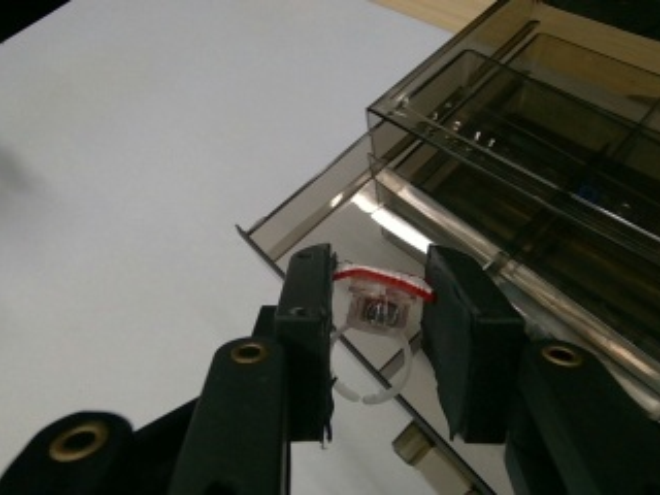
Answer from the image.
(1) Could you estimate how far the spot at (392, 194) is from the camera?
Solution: 22.5 cm or so.
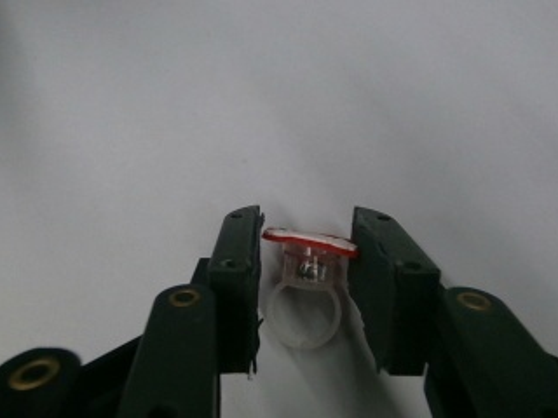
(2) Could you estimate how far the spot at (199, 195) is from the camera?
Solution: 12.6 cm or so.
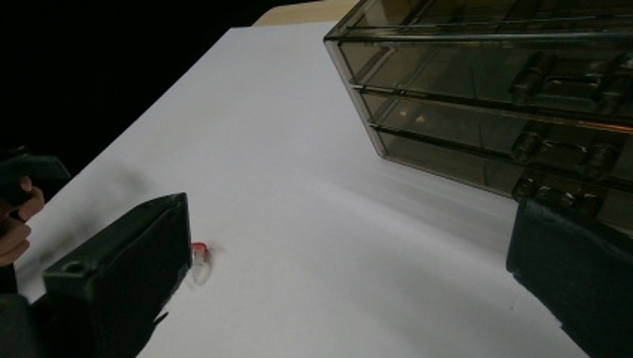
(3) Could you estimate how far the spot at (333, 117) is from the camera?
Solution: 30.7 cm or so.
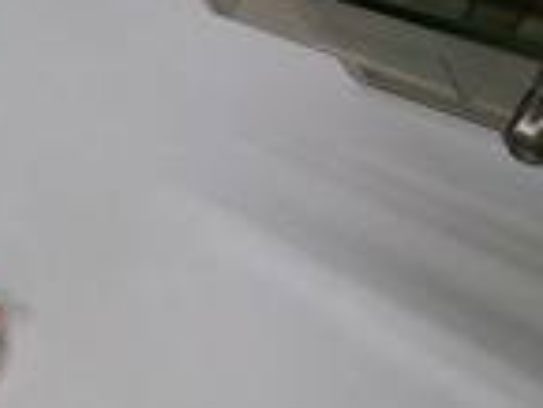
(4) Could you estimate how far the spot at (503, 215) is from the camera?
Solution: 22.6 cm or so.
